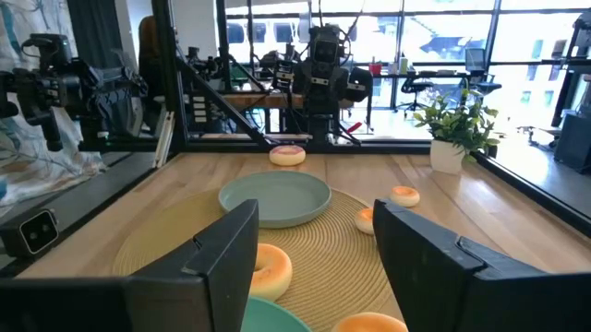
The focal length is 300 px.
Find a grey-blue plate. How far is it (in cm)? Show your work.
Location: (292, 195)
Edges: (219, 199), (329, 199)
Apparent size = 329 - 219 = 110 px
Physical size ≈ 17.8 cm
Distance from the camera = focal length × physical size / apparent size = 300 × 17.8 / 110 = 48.5 cm
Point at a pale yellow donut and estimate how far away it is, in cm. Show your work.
Location: (404, 196)
Edges: (391, 193), (418, 200)
Apparent size = √((418 - 391)² + (200 - 193)²) = 28 px
Physical size ≈ 4.3 cm
Distance from the camera = focal length × physical size / apparent size = 300 × 4.3 / 28 = 46.1 cm
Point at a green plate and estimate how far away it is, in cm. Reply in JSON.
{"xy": [268, 318], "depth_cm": 26.8}
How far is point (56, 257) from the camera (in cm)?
37.4
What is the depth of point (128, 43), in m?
3.409
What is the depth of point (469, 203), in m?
0.504
